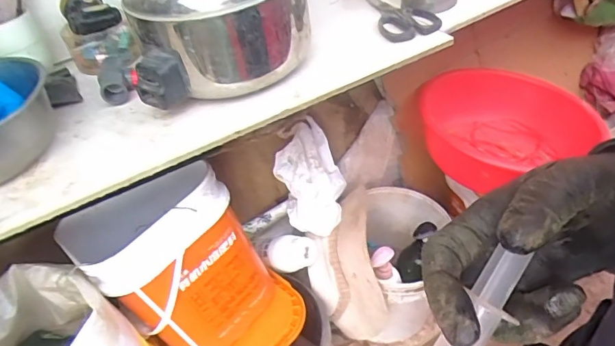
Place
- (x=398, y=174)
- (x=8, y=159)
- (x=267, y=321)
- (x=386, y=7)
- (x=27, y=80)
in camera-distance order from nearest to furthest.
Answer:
1. (x=8, y=159)
2. (x=27, y=80)
3. (x=386, y=7)
4. (x=267, y=321)
5. (x=398, y=174)

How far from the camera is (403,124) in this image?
3.620 ft

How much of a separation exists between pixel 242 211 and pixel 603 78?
3.381ft

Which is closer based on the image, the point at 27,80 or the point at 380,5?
the point at 27,80

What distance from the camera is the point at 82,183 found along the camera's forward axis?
21.32 inches

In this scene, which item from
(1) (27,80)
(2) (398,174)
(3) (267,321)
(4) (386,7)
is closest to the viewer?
(1) (27,80)

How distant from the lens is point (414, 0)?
72.9 centimetres

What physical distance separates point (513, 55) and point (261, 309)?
898 mm

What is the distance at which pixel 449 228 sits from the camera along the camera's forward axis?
0.874 ft

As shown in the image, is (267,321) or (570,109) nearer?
(267,321)

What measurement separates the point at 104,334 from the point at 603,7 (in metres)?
1.206

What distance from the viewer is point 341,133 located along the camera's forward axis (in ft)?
3.599

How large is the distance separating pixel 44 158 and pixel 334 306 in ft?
1.998

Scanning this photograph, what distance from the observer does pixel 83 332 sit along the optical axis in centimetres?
60.5

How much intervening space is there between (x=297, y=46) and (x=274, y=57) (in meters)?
0.040

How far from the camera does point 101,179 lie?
1.779 ft

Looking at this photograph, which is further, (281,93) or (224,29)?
(281,93)

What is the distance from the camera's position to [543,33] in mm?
1257

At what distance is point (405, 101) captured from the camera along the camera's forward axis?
111.6 centimetres

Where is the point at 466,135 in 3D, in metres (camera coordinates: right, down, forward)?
(0.384, -0.090, 1.182)

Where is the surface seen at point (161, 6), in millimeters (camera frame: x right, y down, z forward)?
(-164, -187, 548)

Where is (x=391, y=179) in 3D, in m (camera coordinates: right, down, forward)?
(0.199, 0.015, 1.159)

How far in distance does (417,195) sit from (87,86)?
69.9cm
